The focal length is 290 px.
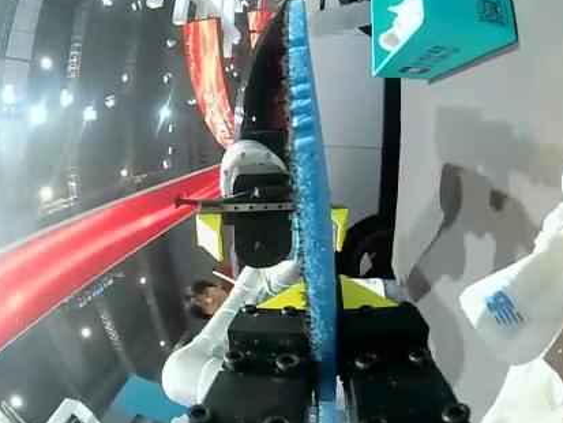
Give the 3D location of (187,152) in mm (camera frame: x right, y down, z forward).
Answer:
(-2237, -1322, 6457)

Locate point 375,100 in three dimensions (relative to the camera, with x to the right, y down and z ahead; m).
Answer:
(0.808, -0.966, 2.294)

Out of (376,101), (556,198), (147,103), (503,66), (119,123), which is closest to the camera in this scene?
(556,198)

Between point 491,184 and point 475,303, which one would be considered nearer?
point 475,303

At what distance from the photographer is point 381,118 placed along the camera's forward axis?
2.33 metres

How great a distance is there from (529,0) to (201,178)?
6773 mm

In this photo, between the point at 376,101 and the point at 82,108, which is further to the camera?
the point at 82,108

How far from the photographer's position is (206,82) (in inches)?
223.14

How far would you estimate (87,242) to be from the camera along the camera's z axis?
4348mm

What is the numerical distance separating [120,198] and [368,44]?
5.33 metres

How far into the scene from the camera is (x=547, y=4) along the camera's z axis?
0.14 m

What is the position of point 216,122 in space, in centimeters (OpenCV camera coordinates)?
(-144.7, -186.6, 590.9)

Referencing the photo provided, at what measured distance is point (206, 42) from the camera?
214.41 inches

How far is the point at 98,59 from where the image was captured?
422.2cm

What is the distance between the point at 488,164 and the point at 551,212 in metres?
0.16

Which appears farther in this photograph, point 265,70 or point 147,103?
point 147,103

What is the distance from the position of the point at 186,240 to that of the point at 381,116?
5.48 m

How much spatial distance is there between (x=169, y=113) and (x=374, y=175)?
5.39 metres

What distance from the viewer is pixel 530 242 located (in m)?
0.25

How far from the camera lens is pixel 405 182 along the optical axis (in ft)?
2.71

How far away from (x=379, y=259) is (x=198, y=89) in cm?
517.8

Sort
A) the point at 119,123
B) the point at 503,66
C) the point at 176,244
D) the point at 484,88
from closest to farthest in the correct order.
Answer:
the point at 503,66 → the point at 484,88 → the point at 119,123 → the point at 176,244

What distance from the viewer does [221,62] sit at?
5.57 meters
